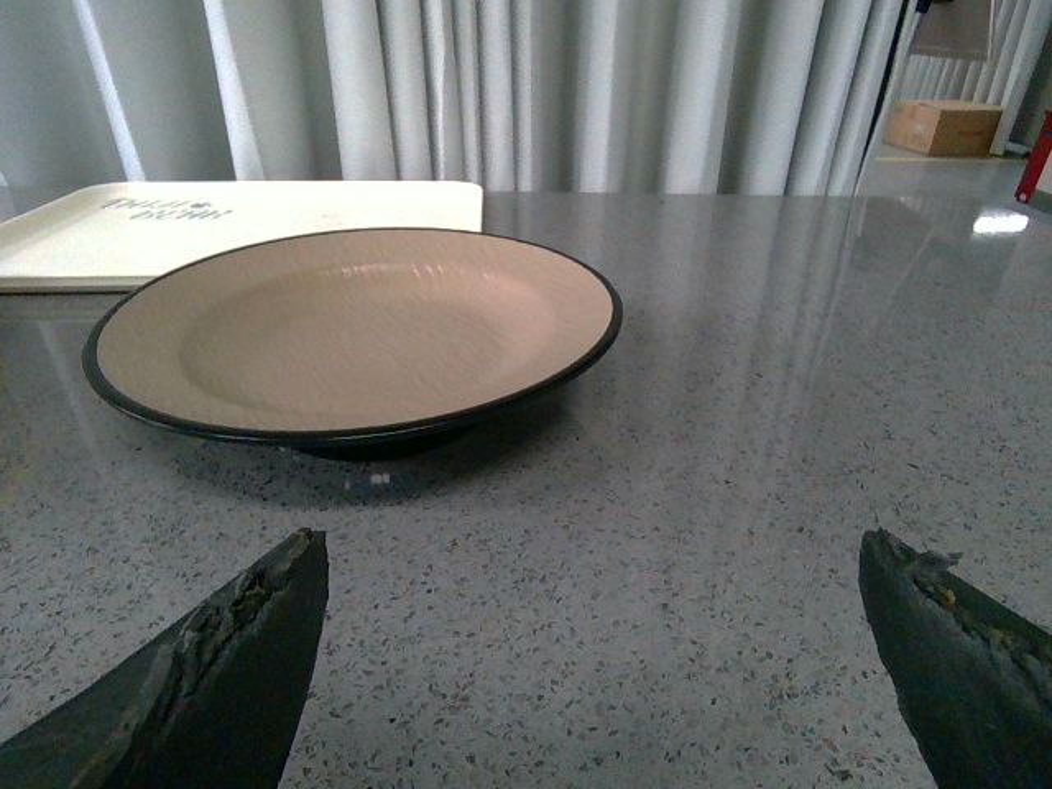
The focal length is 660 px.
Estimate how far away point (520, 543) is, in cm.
22.7
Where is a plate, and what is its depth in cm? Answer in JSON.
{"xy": [349, 337], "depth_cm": 32.4}
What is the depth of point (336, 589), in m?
0.208
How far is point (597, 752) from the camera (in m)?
0.163
